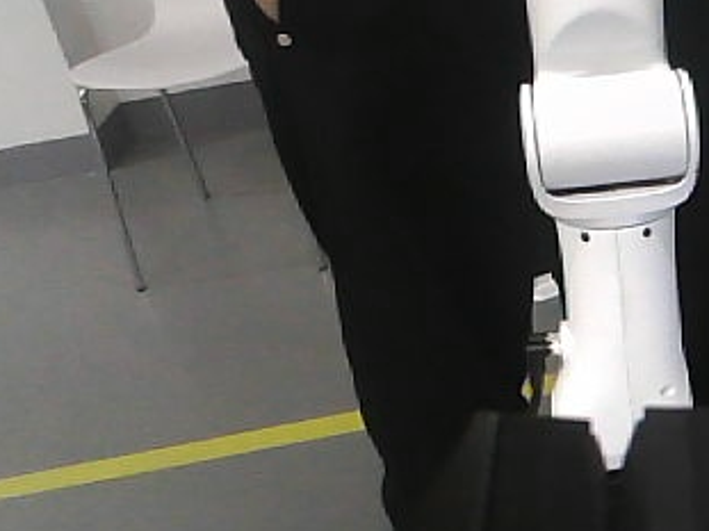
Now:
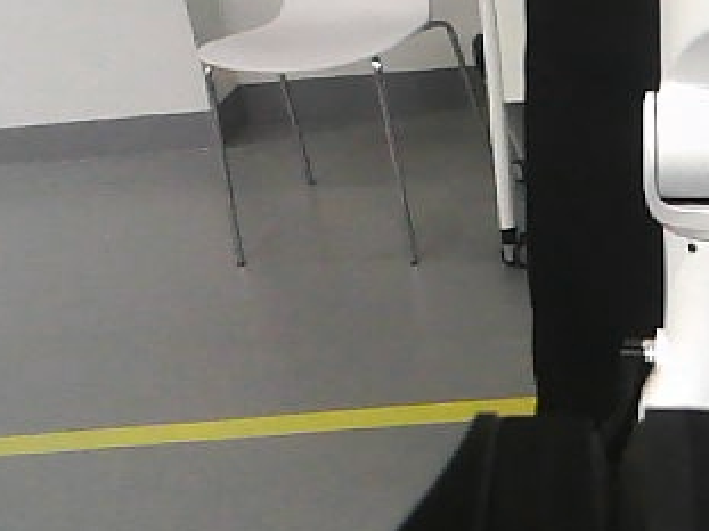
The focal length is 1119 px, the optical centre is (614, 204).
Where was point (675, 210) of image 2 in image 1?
[564, 202]
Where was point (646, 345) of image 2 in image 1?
[550, 338]
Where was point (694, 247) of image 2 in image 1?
[587, 236]
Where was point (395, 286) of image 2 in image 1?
[304, 295]
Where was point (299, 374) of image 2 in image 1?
[212, 397]
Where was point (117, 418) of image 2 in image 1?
[24, 464]
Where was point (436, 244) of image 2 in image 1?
hidden
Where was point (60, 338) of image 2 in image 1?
out of view
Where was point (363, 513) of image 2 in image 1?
out of view
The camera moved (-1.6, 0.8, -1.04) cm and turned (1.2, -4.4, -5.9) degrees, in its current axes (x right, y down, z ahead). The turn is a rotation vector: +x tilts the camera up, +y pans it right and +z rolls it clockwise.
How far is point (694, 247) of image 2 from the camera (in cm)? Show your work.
In image 1: (587, 236)
Lens distortion: small
Without the rotation = (587, 236) rotated by (-1.2, 4.4, 5.9) degrees = (668, 261)
Shift in x = 668 − 694 = -26 px
Pixels from centre = 668 − 614 = 54 px
Depth = (focal length × move right − pixels from centre × move ahead) ÷ shift = (1119 × (-1.6) − 54 × (-1.04)) ÷ (-26) = (-1790.4 − (-56.16)) ÷ (-26) = -1734.24 ÷ (-26) = 66.7 cm
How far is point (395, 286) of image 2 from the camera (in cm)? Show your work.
In image 1: (304, 295)
Lens distortion: small
Without the rotation = (304, 295) rotated by (-1.2, 4.4, 5.9) degrees = (386, 289)
Shift in x = 386 − 395 = -9 px, too small to triangulate
Estimated depth ≈ 247.9 cm
